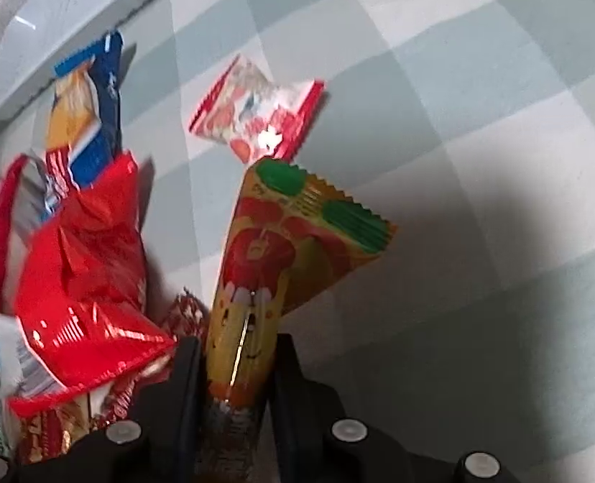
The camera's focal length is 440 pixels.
Of the two, the red bag near <80, 284> and the orange snack packet near <289, 256>, the farther is the red bag.
In the real scene, the point at <489, 317> and the orange snack packet near <289, 256> are separated by 0.068 metres, point to point.
The z-distance from the camera to the small red-and-white packet near <259, 113> is 0.170 metres.
From the lens, the point at <249, 107> is about 0.172 metres away.
Comparing the point at <163, 233> and the point at <581, 139>, the more distant object is the point at <163, 233>.
The distance between the lens and the point at <489, 317> is 0.123 metres.
The point at <457, 310> sits 0.129 metres from the camera.
From where the picture was taken, the point at <80, 382> is about 0.139 metres away.
